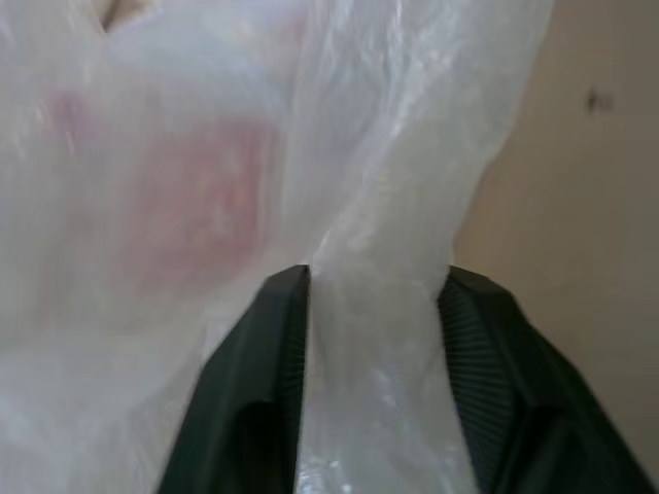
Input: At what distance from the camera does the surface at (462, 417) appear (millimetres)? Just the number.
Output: 75
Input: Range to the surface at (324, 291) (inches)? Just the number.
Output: 3.5
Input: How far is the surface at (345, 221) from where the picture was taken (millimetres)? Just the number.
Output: 95
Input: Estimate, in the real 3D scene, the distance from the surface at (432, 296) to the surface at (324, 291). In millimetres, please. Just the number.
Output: 23
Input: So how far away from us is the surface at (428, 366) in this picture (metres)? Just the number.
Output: 0.084
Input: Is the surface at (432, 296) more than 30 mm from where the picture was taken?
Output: Yep
